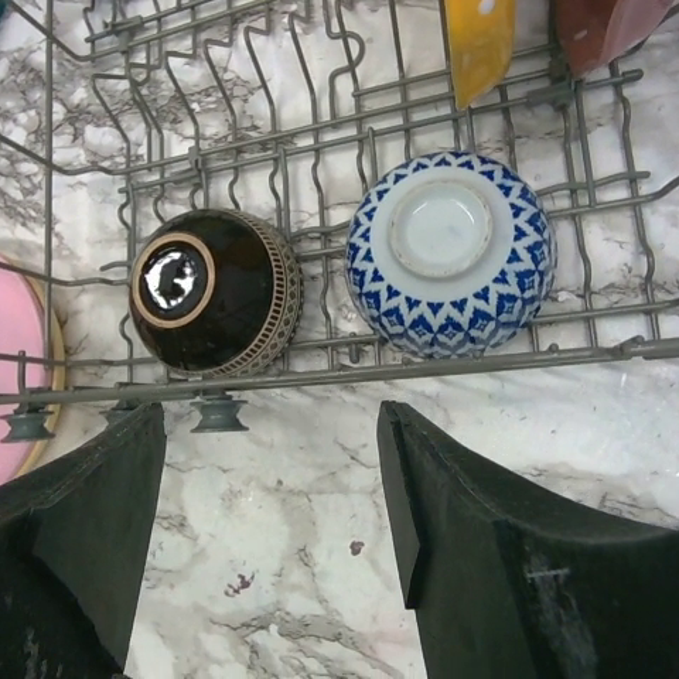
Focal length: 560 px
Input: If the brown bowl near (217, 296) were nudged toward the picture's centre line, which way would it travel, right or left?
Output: right
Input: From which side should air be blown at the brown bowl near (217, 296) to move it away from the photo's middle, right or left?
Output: right
